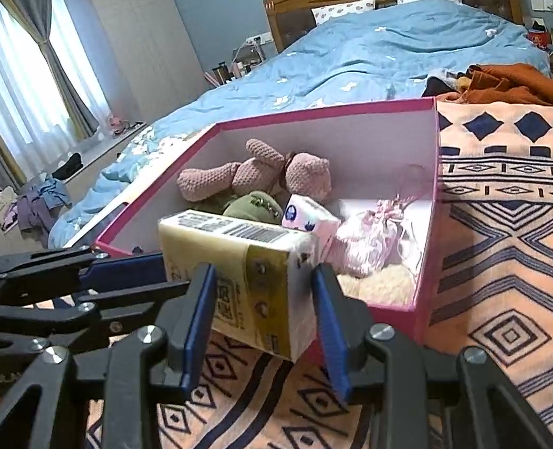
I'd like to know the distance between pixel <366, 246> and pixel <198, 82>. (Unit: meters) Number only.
2.94
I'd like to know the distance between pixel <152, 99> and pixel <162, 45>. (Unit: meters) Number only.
0.51
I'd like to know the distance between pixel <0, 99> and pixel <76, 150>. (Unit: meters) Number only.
0.81
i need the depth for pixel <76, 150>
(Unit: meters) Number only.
2.22
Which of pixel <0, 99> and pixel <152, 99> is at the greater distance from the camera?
pixel <152, 99>
